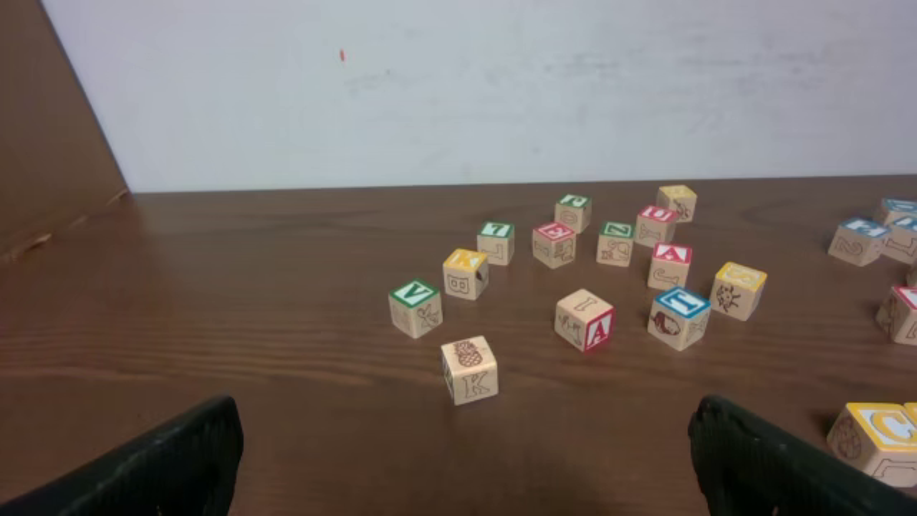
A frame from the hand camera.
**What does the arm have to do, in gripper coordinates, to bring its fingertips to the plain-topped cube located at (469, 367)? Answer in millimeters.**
The TCP reaches the plain-topped cube located at (469, 367) after a tool-frame translation of 5 millimeters to the right, 119 millimeters down and 163 millimeters forward.

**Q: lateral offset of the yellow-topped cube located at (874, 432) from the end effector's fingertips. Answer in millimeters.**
In the left-right direction, the yellow-topped cube located at (874, 432) is displaced from the claw by 214 millimeters to the right.

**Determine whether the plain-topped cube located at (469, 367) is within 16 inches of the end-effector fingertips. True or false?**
true

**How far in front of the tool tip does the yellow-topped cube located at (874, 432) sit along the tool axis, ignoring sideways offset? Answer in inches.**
Moving straight along its axis, the tool tip reaches the level of the yellow-topped cube located at (874, 432) after 4.1 inches.

